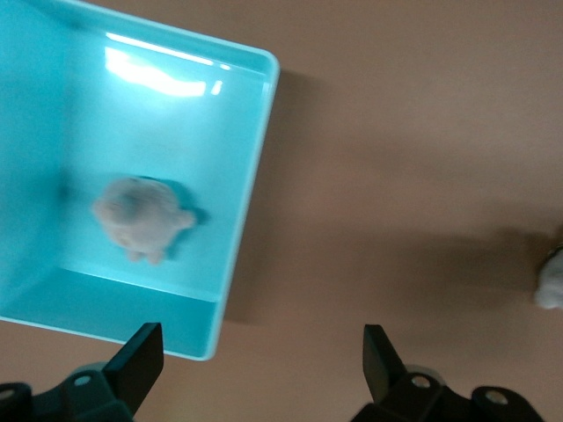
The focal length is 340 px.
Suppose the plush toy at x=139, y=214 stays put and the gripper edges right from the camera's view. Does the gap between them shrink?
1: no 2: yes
1
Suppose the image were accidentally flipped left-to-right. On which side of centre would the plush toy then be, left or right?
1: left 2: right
2
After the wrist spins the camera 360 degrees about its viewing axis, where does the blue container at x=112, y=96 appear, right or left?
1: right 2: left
2
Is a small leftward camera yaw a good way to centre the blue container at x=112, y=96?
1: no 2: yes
2
